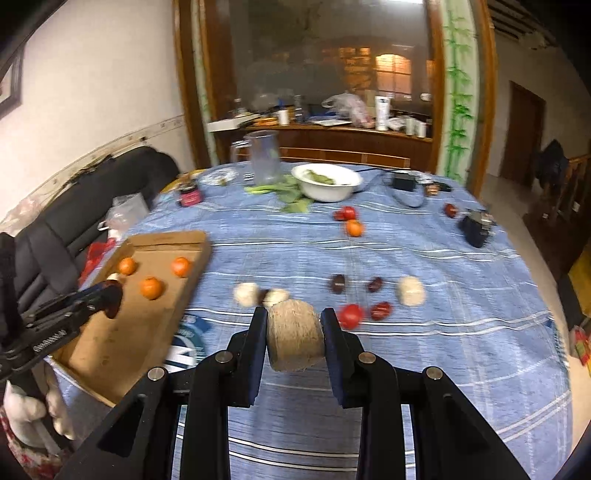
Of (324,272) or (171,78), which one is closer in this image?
(324,272)

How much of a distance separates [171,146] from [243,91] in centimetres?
68.5

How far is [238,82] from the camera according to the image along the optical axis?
1.11 metres

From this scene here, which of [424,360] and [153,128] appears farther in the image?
[153,128]

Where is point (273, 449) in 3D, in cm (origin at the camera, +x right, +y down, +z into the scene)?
(-1.7, 17.9, 15.1)

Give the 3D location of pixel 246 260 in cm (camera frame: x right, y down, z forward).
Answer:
(-7.3, 0.9, 36.0)

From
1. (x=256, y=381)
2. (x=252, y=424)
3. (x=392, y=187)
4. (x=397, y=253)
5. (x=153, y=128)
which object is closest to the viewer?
(x=256, y=381)

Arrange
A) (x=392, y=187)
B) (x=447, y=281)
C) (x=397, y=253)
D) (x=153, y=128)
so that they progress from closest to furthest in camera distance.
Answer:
(x=447, y=281), (x=397, y=253), (x=392, y=187), (x=153, y=128)

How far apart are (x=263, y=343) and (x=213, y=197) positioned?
0.53m

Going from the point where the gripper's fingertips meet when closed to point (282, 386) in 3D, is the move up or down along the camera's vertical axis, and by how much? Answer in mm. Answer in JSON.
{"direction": "down", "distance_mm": 98}

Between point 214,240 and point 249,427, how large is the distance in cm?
32.2

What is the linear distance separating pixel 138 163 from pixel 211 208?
3.247ft

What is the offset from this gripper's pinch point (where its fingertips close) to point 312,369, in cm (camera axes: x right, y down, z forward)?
(2.0, 8.5, 8.8)

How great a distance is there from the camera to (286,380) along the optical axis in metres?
0.21

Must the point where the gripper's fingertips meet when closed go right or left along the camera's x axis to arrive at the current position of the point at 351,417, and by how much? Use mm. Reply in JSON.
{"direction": "right", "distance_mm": 56}

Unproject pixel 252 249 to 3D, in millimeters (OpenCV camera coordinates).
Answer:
(-66, -9, 379)

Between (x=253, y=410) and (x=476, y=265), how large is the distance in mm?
406

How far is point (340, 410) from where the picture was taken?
0.18m

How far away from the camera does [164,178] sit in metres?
1.19

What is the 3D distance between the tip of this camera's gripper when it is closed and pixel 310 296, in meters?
0.17

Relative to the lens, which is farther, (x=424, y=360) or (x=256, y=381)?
(x=424, y=360)

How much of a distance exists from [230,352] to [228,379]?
12 millimetres

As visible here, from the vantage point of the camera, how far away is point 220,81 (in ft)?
3.44

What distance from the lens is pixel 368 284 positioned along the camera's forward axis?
293 mm

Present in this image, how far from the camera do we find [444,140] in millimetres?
825

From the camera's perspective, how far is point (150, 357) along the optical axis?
195 mm

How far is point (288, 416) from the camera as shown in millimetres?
178
